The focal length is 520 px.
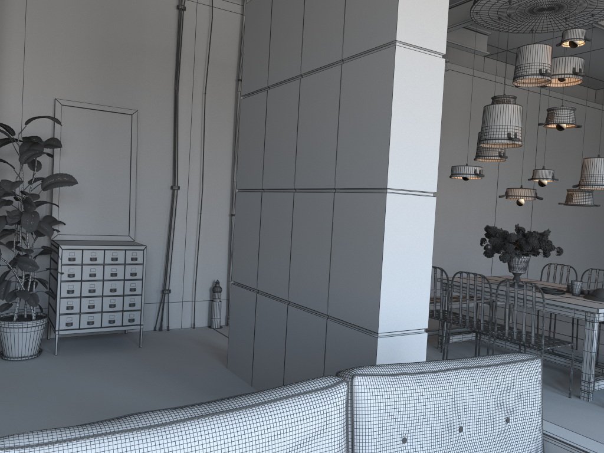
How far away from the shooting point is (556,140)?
9.69 metres

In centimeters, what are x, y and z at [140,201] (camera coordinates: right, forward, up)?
(-179, 579, 28)

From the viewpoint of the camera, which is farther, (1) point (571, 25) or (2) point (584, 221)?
(2) point (584, 221)

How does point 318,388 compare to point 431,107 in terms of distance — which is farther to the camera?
point 431,107

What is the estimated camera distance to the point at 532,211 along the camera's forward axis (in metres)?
9.44

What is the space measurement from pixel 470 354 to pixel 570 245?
18.6ft

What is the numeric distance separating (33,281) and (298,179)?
9.43 ft

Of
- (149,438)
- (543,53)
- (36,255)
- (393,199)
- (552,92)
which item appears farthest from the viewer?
(552,92)

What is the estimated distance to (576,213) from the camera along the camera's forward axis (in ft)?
33.3

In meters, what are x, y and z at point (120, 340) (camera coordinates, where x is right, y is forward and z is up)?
(-1.89, 5.45, -1.19)

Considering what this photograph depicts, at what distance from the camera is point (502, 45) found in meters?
8.55

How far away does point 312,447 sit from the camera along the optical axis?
5.10 feet

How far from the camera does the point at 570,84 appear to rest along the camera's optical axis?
5733 millimetres

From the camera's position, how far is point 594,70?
9664 mm

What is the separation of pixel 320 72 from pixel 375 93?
0.64m

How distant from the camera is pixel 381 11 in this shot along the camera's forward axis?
3008 mm

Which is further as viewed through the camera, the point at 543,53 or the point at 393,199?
the point at 543,53

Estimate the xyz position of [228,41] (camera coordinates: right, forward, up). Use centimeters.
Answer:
(-87, 622, 220)

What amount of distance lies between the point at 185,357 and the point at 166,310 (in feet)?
3.84

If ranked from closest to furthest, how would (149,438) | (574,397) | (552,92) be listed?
(149,438) < (574,397) < (552,92)

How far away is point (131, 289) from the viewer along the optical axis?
16.8ft

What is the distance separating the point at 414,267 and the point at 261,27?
248cm

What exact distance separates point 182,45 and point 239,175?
223 centimetres
